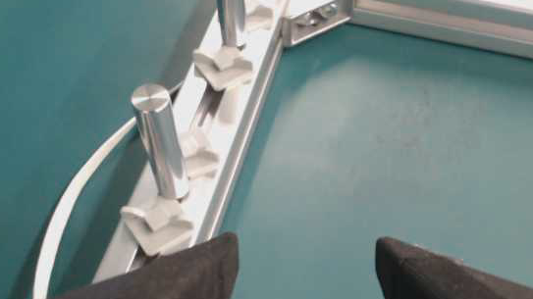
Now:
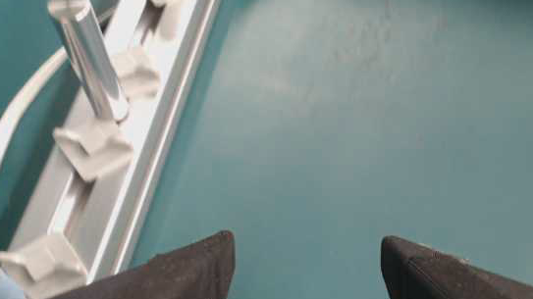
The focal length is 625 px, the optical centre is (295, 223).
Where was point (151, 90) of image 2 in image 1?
[211, 170]
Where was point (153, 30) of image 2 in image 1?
[212, 114]
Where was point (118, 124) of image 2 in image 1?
[179, 201]
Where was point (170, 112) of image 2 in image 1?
[224, 189]
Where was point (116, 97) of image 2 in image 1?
[180, 177]
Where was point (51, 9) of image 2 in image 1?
[134, 102]
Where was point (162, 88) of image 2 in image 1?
[221, 169]
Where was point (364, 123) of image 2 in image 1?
[405, 203]
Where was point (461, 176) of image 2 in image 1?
[499, 257]
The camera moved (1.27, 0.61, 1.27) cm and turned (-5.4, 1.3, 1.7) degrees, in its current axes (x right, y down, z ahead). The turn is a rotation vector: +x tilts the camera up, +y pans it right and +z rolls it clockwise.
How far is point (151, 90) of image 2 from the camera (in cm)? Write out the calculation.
Same point in image 1: (211, 170)
Lens distortion: small
With the camera's turn undone = (211, 170) rotated by (5.4, -1.3, -1.7) degrees = (193, 113)
Shift in x = 193 - 151 = 42 px
Pixels from centre = 193 - 295 = -102 px
Depth = (focal length · move right - pixels from centre · move ahead) / shift = (625 · 1.27 - (-102) · 1.27) / 42 = (793.75 - (-129.54)) / 42 = 923.29 / 42 = 22.0 cm
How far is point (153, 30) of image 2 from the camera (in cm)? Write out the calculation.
Same point in image 1: (212, 114)
Lens distortion: small
With the camera's turn undone = (212, 114) rotated by (5.4, -1.3, -1.7) degrees = (191, 54)
Shift in x = 191 - 153 = 38 px
Pixels from centre = 191 - 295 = -104 px
Depth = (focal length · move right - pixels from centre · move ahead) / shift = (625 · 1.27 - (-104) · 1.27) / 38 = (793.75 - (-132.08)) / 38 = 925.83 / 38 = 24.4 cm
